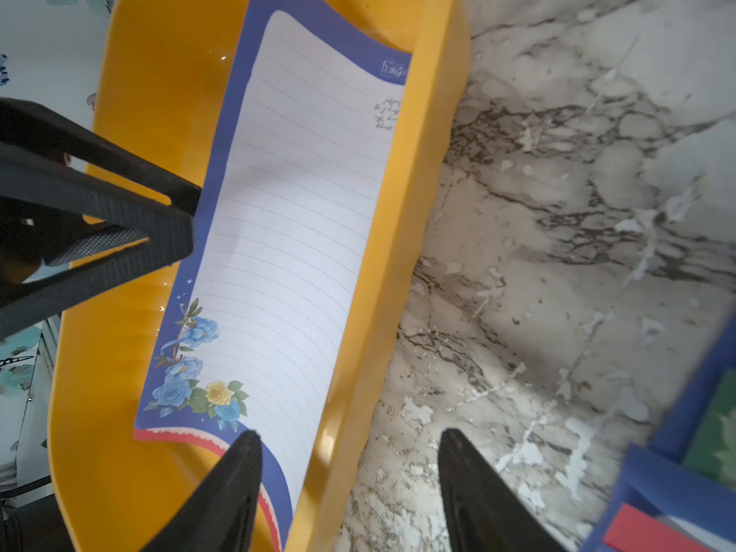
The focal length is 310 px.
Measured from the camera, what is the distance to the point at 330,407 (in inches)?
3.76

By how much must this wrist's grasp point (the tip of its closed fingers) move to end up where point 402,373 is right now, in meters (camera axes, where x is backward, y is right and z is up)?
(-0.065, 0.025, 0.004)

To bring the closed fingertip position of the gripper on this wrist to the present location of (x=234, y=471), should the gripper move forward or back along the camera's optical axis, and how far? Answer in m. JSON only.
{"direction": "back", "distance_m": 0.021}

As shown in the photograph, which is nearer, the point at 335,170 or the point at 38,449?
the point at 335,170

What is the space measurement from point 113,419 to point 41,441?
1.136 feet

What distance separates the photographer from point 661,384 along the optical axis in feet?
0.380

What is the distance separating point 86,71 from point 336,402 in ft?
1.739

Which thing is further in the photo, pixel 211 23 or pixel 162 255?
pixel 211 23

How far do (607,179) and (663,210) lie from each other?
20mm

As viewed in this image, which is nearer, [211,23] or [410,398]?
[410,398]

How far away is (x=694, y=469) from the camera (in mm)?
109

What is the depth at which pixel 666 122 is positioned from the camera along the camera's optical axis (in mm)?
118

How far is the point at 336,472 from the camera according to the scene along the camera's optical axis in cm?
10.6

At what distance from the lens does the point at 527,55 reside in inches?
5.51

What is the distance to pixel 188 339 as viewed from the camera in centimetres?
15.4

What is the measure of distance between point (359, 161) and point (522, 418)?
13.1 centimetres

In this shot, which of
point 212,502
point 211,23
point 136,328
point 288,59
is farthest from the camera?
point 136,328

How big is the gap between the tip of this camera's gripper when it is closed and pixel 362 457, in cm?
8.5

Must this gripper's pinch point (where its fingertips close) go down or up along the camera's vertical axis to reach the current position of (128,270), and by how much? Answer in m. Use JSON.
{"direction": "up", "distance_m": 0.052}

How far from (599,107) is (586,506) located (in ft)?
0.465

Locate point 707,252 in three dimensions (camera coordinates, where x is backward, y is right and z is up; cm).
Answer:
(-11.2, 11.1, 0.7)

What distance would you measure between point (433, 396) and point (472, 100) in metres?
0.132

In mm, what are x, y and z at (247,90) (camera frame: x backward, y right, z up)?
(-141, -57, 82)

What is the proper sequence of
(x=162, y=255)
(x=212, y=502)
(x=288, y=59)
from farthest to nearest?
1. (x=288, y=59)
2. (x=162, y=255)
3. (x=212, y=502)

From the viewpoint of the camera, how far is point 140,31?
18.9 centimetres

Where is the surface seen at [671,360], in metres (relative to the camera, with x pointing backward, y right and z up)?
(-0.115, 0.102, -0.027)

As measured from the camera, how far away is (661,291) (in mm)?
117
